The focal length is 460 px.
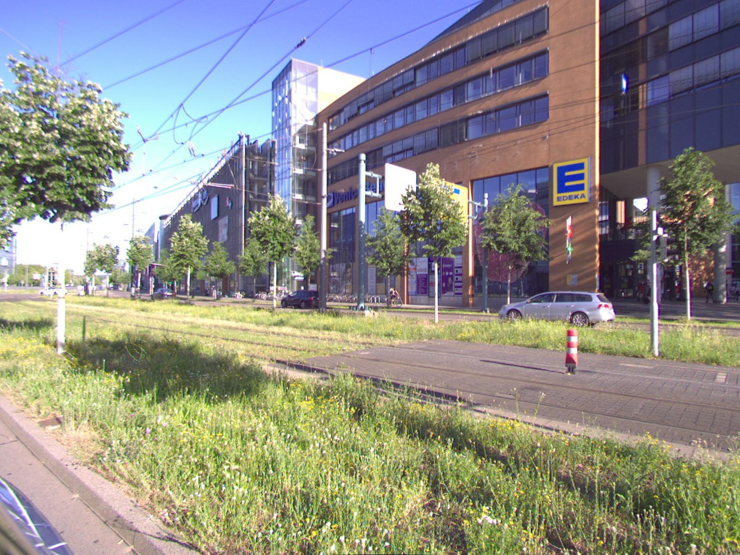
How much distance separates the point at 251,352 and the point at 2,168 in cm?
624

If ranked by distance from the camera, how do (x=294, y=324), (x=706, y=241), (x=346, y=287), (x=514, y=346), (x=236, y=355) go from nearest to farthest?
(x=236, y=355) < (x=514, y=346) < (x=294, y=324) < (x=706, y=241) < (x=346, y=287)

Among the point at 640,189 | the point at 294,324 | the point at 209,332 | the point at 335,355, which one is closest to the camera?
the point at 335,355

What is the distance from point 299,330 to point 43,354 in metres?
10.2

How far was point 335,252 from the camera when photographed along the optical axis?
55143 millimetres

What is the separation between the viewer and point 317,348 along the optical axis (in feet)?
41.8

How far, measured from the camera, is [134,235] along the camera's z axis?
146 ft

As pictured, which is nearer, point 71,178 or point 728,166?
point 71,178

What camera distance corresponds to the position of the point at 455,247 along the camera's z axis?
1729 cm

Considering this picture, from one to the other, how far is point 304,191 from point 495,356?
55.1m

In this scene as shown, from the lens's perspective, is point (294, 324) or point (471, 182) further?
point (471, 182)

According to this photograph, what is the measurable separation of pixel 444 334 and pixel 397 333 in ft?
5.19

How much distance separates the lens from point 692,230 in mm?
21876

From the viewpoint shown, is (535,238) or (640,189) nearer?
(535,238)

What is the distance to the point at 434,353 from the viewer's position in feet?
38.0

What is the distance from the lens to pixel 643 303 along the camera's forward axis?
3154 cm

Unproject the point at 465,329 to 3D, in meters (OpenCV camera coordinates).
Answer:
(3.37, 1.77, 16.06)

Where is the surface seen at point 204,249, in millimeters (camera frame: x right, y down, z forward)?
(-12087, -2024, 34181)

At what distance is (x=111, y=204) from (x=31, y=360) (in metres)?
3.45

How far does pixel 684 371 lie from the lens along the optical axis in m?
8.99

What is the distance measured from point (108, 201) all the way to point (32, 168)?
160cm

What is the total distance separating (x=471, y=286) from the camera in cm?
3834

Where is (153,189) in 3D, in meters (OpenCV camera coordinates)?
(-9.97, -3.95, 21.65)
